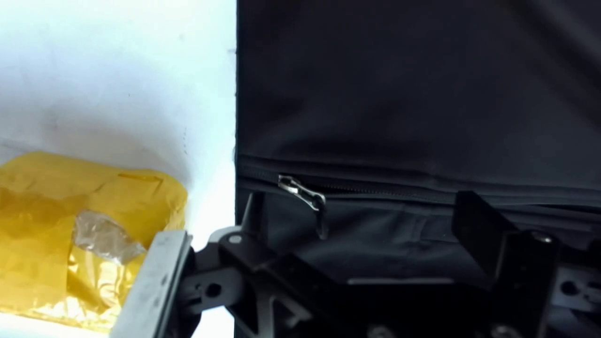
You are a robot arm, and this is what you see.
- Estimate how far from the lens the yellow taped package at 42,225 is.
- approx. 0.137 m
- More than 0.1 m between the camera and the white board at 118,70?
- yes
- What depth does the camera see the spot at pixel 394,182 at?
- approx. 0.186 m
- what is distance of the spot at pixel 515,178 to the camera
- approx. 0.184 m
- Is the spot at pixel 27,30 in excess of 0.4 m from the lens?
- no
